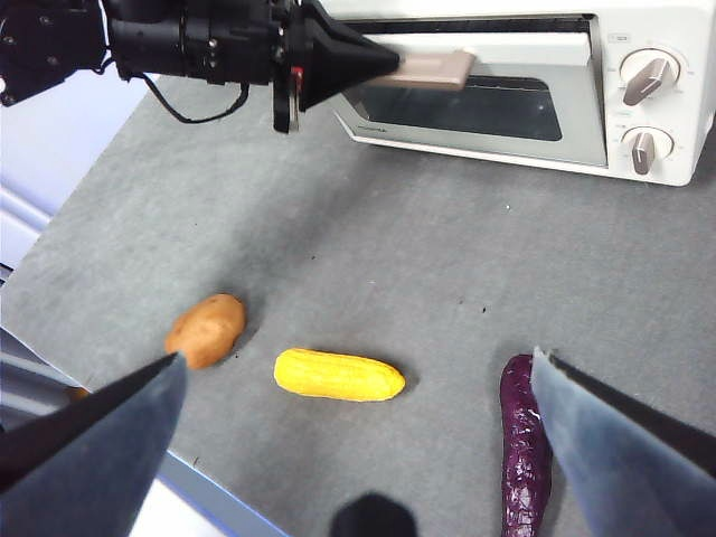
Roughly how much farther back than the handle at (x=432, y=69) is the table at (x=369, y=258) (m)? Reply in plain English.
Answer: The table at (x=369, y=258) is more remote from the camera than the handle at (x=432, y=69) by 0.174 m.
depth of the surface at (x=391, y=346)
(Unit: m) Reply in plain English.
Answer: In this image, the depth of the surface at (x=391, y=346) is roughly 0.494 m.
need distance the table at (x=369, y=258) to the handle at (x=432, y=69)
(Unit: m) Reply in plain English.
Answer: In the real scene, the table at (x=369, y=258) and the handle at (x=432, y=69) are separated by 0.228 m, point to point.
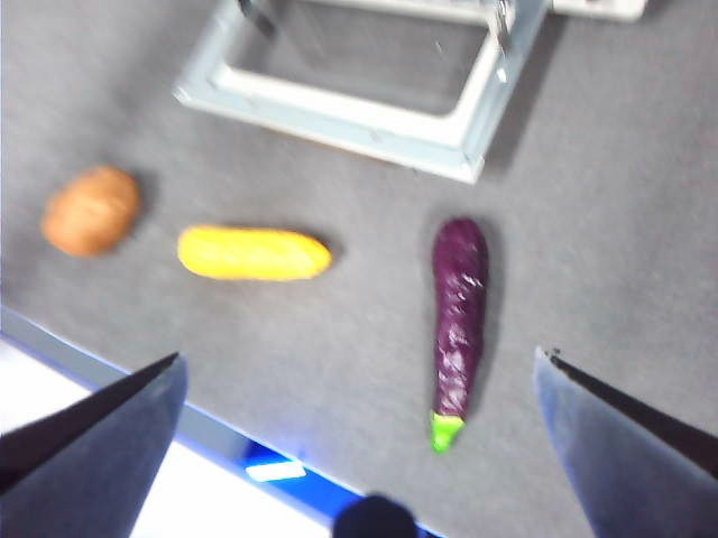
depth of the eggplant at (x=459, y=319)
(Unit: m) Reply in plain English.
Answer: In this image, the depth of the eggplant at (x=459, y=319) is roughly 0.360 m.
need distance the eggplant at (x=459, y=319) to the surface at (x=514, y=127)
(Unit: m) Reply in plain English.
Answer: In the real scene, the eggplant at (x=459, y=319) and the surface at (x=514, y=127) are separated by 0.169 m, point to point.
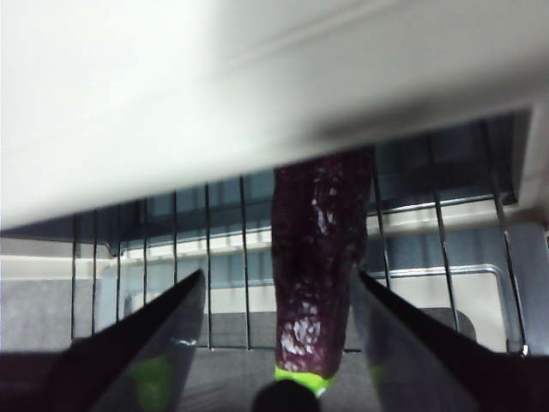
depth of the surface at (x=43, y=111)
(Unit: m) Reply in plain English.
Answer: In this image, the depth of the surface at (x=43, y=111) is roughly 0.091 m.
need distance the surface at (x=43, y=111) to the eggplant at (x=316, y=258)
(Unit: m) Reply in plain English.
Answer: In the real scene, the surface at (x=43, y=111) and the eggplant at (x=316, y=258) are separated by 0.092 m, point to point.
